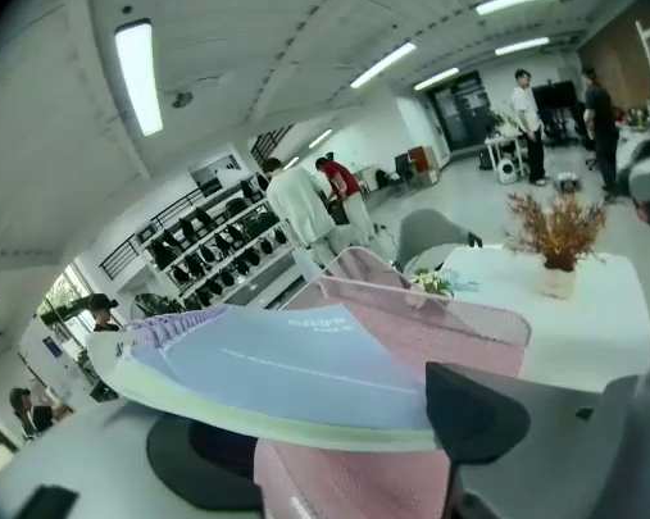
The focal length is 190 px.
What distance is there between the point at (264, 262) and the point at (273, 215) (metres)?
0.732 metres
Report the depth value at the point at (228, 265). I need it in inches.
100.7 inches
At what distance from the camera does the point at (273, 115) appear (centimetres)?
320.4 centimetres
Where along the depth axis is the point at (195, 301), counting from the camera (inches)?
88.8 inches
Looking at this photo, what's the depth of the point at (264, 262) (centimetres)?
280.0 centimetres
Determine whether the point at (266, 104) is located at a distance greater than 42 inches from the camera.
Yes
